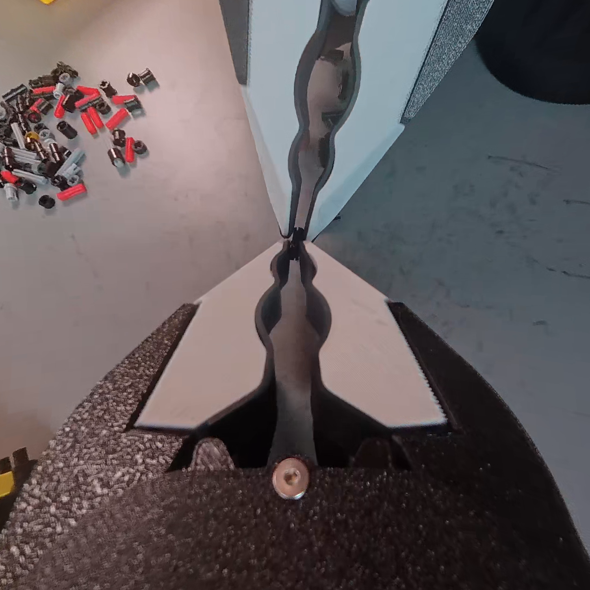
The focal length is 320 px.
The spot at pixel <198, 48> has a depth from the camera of 8.0 in.
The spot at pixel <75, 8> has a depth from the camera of 9.0 in.
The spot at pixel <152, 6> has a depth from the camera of 8.6 in.
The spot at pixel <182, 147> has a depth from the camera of 7.4 in.
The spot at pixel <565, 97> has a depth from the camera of 6.1 in.
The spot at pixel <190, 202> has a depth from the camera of 7.0 in.
